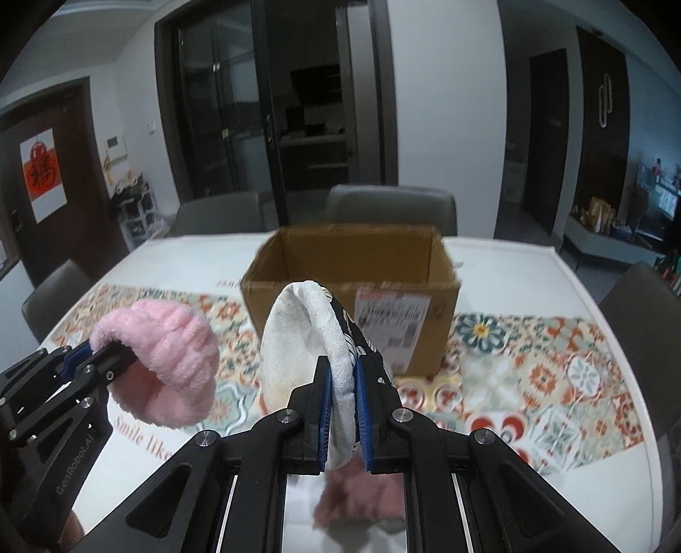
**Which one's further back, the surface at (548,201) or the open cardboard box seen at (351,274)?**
The surface at (548,201).

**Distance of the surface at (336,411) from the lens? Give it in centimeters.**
10.0 cm.

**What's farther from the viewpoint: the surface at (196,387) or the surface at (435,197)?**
The surface at (435,197).

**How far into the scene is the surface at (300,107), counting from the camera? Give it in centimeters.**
315.3 cm.

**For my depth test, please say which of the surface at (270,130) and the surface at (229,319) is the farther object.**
The surface at (270,130).

